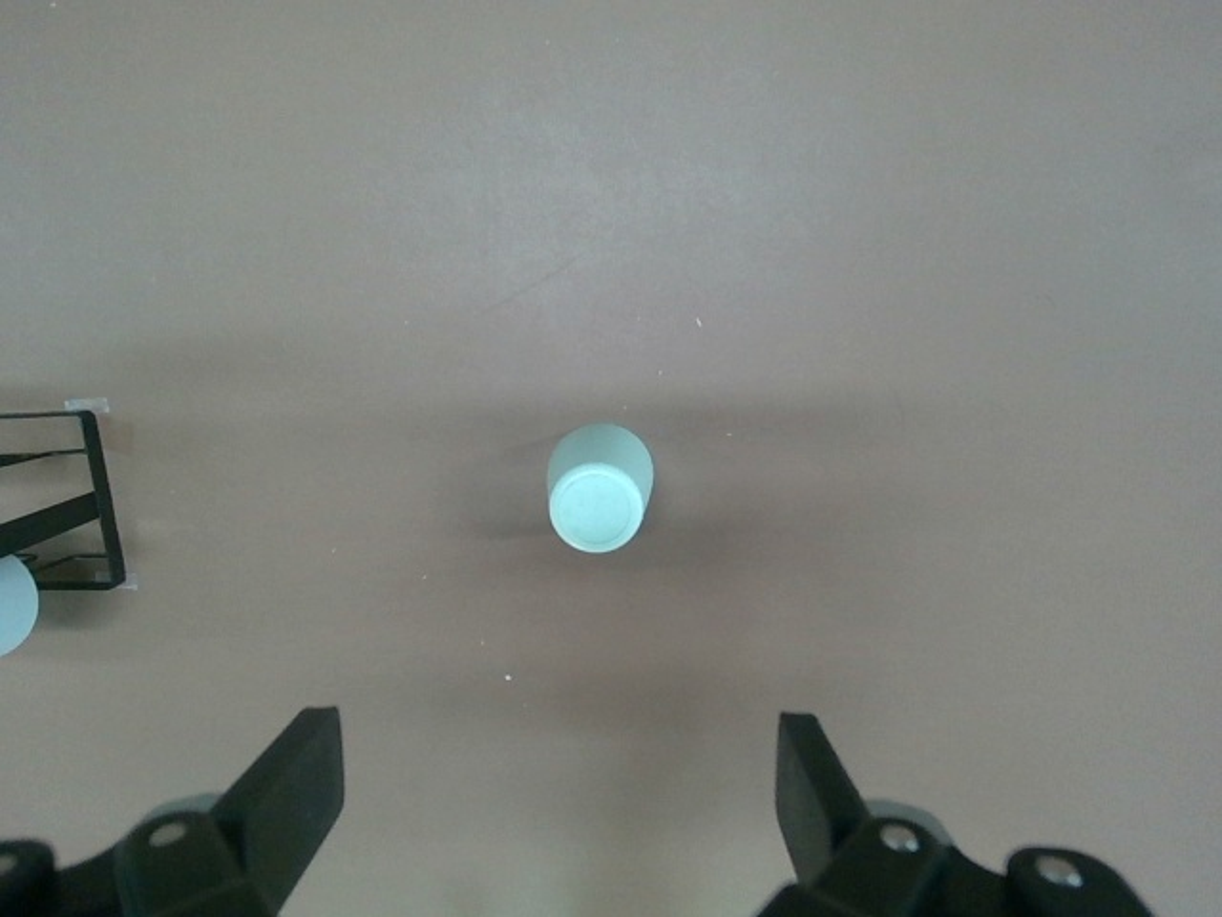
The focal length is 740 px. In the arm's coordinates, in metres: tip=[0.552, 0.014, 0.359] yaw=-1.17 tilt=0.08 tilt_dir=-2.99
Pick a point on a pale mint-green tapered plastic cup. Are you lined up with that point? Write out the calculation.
Pale mint-green tapered plastic cup: at (600, 469)
Spot straight below the gripper: (602, 470)
Offset right in the image ≈ -0.001 m
Offset up in the image ≈ 0.001 m
Image right, in the arm's axes = (cos(yaw), sin(yaw)) = (cos(-1.17), sin(-1.17)) = (0.390, -0.921)
Image up, in the arm's axes = (-sin(yaw), cos(yaw)) = (0.921, 0.390)
Move = offset right · image right + offset up · image up = -0.001 · (0.390, -0.921) + 0.001 · (0.921, 0.390) = (0.001, 0.001) m
Goal = tip + move = (0.552, 0.014) + (0.001, 0.001) = (0.553, 0.015) m
Length of the move = √(0.001² + 0.001²) = 0.001 m
Lined up (within 0.02 m)? 0.001 < 0.02, so yes
